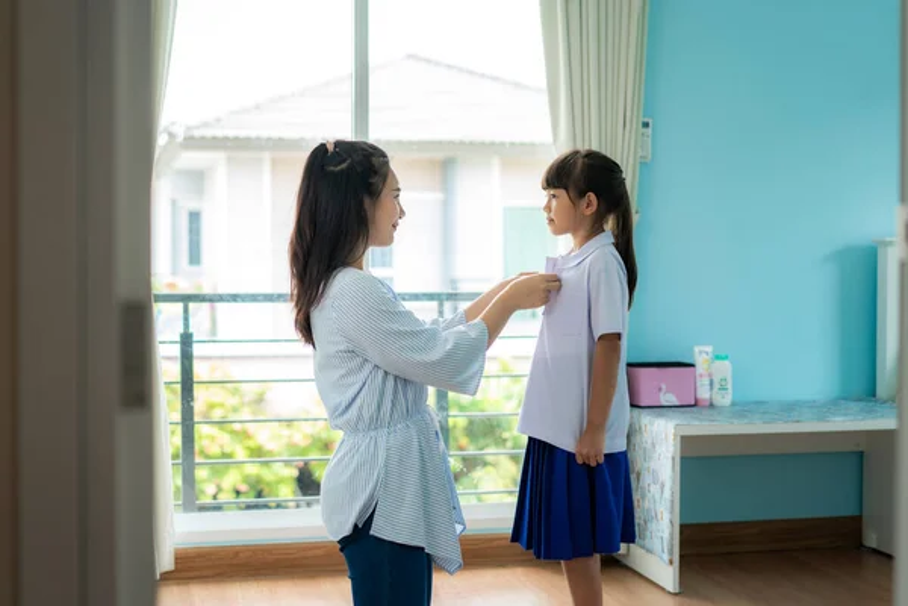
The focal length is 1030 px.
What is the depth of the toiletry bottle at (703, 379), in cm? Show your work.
Opposite edges: (703, 345), (703, 406)
Actual size ≈ 21.1 cm
Size in the image = 406 - 345 = 61 px
Distance from the camera = focal length * actual size / size in the image = 1030 * 21.1 / 61 = 356.3 cm
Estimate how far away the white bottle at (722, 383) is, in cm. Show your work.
Opposite edges: (722, 354), (722, 406)
Actual size ≈ 18.1 cm
Size in the image = 406 - 354 = 52 px
Distance from the camera = focal length * actual size / size in the image = 1030 * 18.1 / 52 = 358.5 cm
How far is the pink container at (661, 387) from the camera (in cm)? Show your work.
Opposite edges: (627, 384), (695, 383)
Actual size ≈ 23.0 cm
Size in the image = sqrt((695 - 627)^2 + (384 - 383)^2) = 68 px
Distance from the camera = focal length * actual size / size in the image = 1030 * 23.0 / 68 = 348.4 cm
